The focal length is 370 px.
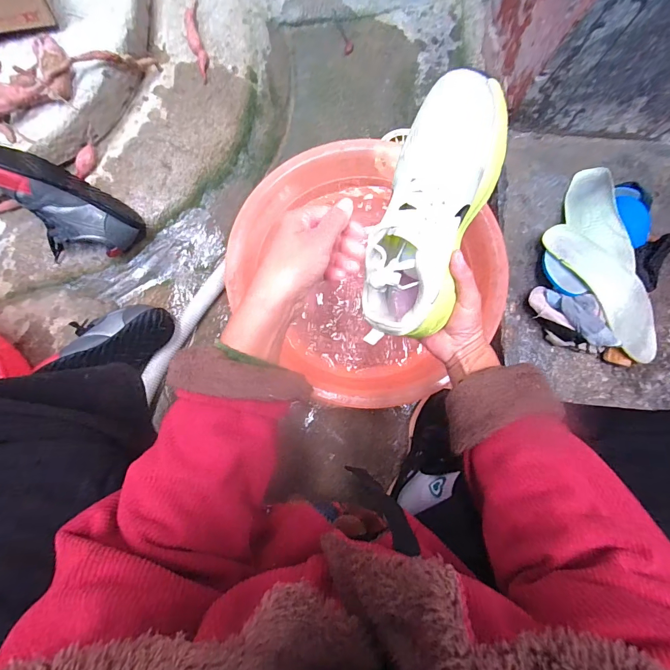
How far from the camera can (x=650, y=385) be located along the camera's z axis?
61.1 cm

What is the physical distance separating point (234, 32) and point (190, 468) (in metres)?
0.884

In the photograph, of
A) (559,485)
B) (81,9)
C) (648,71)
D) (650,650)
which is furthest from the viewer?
(81,9)

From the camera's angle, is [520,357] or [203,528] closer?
[203,528]

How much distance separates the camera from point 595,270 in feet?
1.925

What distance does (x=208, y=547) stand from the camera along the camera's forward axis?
26.7 centimetres

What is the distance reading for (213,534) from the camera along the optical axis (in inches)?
10.62

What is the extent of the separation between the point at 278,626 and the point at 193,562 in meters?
0.163

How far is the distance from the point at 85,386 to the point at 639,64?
2.741 feet

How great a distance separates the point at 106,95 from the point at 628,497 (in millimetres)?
884

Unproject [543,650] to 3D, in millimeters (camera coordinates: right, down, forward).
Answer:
(66, 101, 118)

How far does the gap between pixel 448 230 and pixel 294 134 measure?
0.601m

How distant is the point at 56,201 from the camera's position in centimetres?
55.8

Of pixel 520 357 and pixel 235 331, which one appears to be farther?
pixel 520 357

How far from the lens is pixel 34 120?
587 mm

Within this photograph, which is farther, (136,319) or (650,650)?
(136,319)

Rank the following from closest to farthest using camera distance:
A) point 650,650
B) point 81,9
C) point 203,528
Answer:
point 650,650 → point 203,528 → point 81,9

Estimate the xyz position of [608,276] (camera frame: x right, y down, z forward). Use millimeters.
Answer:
(432, -93, 585)

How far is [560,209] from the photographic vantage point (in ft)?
2.097

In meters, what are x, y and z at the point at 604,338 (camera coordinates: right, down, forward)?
(0.408, 0.005, 0.562)

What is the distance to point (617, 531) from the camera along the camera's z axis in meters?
0.282

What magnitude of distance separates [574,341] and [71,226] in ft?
2.693

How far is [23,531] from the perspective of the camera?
25.0 centimetres
